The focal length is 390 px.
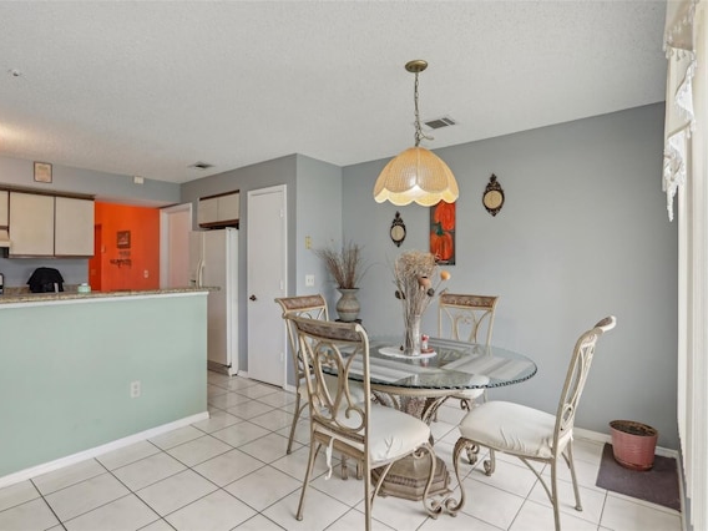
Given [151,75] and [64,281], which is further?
[64,281]

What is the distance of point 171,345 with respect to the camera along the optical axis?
3109 millimetres

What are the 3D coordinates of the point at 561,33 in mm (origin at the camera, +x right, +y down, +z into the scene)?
(1021, -1143, 1893)

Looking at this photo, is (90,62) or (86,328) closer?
(90,62)

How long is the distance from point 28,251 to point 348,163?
371 cm

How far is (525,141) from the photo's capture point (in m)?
3.24

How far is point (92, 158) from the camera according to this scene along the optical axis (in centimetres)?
412

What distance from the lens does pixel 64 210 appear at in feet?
14.9

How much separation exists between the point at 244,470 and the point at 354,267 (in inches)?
90.8

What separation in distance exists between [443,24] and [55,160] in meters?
4.34

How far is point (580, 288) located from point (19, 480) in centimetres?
398

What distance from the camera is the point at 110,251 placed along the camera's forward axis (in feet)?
22.2

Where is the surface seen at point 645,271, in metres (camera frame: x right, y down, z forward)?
(2.05, 0.04, 2.71)

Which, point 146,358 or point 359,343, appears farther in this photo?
point 146,358

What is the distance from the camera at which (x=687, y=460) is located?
1.75m

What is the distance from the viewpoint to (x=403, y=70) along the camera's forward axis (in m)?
2.25

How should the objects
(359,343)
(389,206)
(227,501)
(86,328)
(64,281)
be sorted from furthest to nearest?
(64,281) → (389,206) → (86,328) → (227,501) → (359,343)

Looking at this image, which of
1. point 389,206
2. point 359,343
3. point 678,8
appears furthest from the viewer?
point 389,206

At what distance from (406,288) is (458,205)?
1599 millimetres

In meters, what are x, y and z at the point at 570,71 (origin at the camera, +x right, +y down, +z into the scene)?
(1.28, -1.14, 2.27)

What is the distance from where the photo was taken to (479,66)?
2.21 meters

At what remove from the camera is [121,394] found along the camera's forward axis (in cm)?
281

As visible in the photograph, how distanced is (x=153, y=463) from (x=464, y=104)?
3.24m
